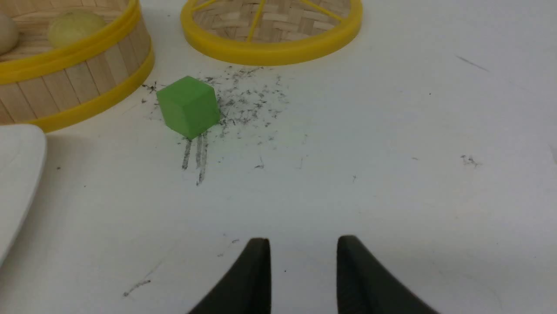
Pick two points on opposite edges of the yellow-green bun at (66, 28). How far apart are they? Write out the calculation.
True size ≈ 5.1 cm
Endpoints: (47, 38), (98, 14)
Size in pixels = sqrt((98 - 47)^2 + (38 - 14)^2) = 56 px
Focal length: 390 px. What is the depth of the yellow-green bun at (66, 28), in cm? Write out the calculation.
Distance from the camera = focal length * true size / size in pixels = 390 * 5.1 / 56 = 35.5 cm
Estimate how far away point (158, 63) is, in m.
0.427
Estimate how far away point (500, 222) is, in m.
0.257
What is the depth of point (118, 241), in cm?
25.6
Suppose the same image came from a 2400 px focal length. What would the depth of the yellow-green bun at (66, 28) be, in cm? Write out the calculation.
Distance from the camera = focal length * true size / size in pixels = 2400 * 5.1 / 56 = 218.6 cm
